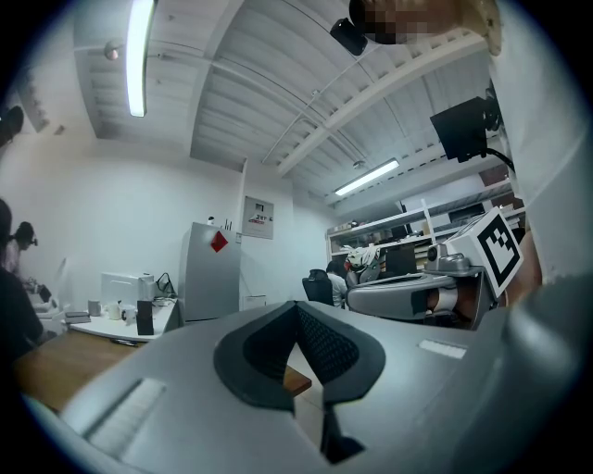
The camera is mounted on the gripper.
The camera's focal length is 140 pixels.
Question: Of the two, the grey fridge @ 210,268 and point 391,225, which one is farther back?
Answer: Point 391,225 is further.

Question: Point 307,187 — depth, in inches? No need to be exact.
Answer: Its depth is about 122 inches.

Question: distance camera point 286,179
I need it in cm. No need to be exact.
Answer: Somewhere near 251 centimeters.

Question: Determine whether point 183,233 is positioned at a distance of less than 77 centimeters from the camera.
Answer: No

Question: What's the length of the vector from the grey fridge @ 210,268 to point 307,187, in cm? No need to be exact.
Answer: I get 262 centimeters.

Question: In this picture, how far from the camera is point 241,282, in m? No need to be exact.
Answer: 1.61 meters or so.

